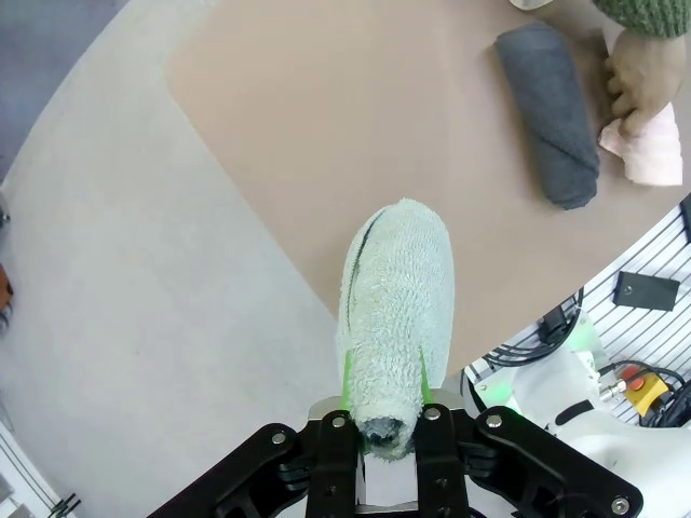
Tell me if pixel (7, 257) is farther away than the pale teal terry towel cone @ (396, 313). Yes
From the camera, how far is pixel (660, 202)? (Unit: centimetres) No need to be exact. 40 centimetres
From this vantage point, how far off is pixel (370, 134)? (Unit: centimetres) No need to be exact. 45 centimetres
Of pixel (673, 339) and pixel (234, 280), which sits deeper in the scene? Pixel (234, 280)
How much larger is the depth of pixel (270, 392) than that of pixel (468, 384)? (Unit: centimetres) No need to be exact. 94 centimetres
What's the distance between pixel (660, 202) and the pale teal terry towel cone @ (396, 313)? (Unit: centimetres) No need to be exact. 50 centimetres
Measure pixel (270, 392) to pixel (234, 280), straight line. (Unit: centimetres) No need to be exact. 50 centimetres
